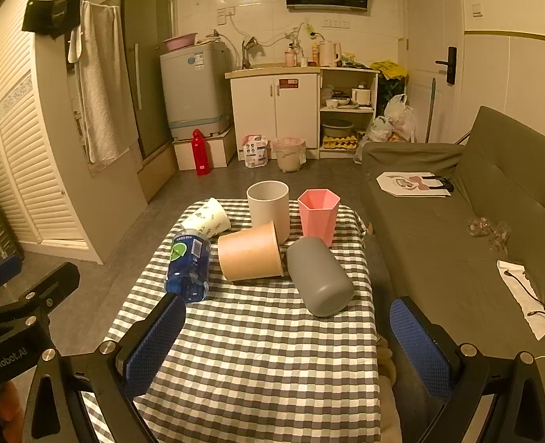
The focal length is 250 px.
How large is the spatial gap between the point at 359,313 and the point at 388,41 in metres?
2.434

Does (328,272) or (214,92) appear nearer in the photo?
(328,272)

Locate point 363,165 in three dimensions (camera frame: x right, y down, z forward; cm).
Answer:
(44.5, -27.9, 113.5)

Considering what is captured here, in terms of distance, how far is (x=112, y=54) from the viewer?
96.6cm

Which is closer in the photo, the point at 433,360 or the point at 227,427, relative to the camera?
the point at 433,360

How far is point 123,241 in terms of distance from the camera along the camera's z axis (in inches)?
52.07

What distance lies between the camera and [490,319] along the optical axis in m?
0.429

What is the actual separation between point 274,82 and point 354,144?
86.9 centimetres

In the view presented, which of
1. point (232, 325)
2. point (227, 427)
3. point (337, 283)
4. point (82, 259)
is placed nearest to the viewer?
point (227, 427)

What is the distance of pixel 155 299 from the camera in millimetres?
361

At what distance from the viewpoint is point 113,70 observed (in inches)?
40.11

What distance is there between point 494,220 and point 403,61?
1.786m

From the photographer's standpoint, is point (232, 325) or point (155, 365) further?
point (232, 325)

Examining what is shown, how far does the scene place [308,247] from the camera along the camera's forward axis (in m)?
0.344

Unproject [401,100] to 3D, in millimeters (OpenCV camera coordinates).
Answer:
(1084, -1045, 1716)

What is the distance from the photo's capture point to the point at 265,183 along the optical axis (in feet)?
1.446

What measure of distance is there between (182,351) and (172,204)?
58.66 inches

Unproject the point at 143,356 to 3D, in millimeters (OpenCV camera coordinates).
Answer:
(-47, 48, 69)

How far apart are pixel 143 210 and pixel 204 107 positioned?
93.0 cm

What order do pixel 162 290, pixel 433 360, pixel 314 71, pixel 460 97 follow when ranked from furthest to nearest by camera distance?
pixel 314 71
pixel 460 97
pixel 162 290
pixel 433 360

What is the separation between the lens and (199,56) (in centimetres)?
151.0

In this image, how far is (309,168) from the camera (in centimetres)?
192.2

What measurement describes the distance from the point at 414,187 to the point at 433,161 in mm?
237
